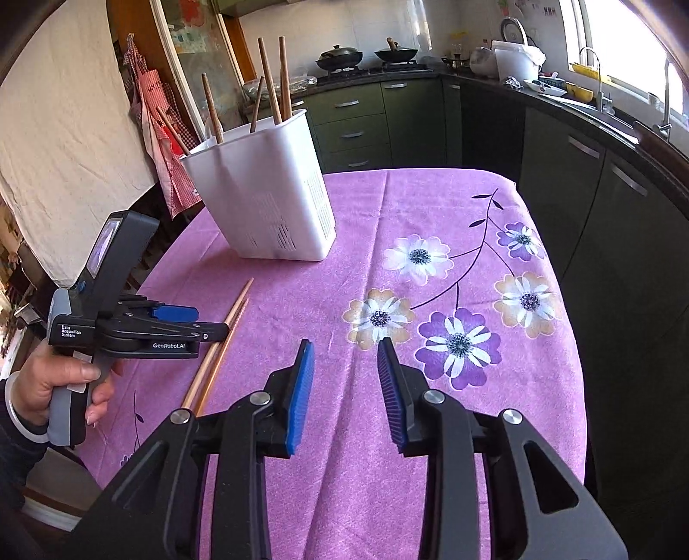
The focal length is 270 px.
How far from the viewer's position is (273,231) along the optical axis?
0.28 metres

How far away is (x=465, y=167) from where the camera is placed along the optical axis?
1378 mm

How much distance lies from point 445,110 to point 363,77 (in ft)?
1.85

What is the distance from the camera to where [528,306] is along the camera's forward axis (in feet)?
0.66

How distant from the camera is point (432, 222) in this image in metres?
0.31

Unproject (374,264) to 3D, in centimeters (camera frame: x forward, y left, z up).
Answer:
(27.9, -3.4, 2.1)

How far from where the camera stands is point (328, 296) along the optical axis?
264mm

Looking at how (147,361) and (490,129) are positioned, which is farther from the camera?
(490,129)

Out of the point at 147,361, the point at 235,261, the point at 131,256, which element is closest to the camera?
the point at 131,256

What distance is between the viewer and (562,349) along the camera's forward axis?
0.535 ft

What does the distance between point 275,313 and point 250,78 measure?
7.027 feet

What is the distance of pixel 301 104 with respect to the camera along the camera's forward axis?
4.509 ft

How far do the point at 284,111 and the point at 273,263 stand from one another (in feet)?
0.60

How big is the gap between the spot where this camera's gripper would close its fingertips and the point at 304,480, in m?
0.11

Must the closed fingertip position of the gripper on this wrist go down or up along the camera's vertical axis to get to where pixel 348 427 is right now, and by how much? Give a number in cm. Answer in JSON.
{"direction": "down", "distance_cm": 6.8}

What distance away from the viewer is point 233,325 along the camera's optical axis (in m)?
0.26

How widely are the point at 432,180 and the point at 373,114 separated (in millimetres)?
1408

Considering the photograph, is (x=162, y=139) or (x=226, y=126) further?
(x=226, y=126)

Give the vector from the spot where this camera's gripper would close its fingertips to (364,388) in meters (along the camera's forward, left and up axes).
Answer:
(0.064, -0.016, -0.043)

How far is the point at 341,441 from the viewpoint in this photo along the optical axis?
168mm

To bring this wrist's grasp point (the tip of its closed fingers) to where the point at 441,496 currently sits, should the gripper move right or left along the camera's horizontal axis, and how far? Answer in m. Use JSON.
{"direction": "right", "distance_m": 0.020}

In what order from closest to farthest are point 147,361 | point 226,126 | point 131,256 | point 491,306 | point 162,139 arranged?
point 131,256 < point 491,306 < point 147,361 < point 162,139 < point 226,126

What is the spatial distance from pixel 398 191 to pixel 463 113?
4.138 feet

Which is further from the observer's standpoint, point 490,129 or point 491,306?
point 490,129

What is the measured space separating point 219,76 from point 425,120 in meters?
1.34

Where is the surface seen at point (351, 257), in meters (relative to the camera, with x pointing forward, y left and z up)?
(0.294, -0.010, 0.029)

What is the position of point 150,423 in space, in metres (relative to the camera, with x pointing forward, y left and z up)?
(0.198, 0.204, -0.148)
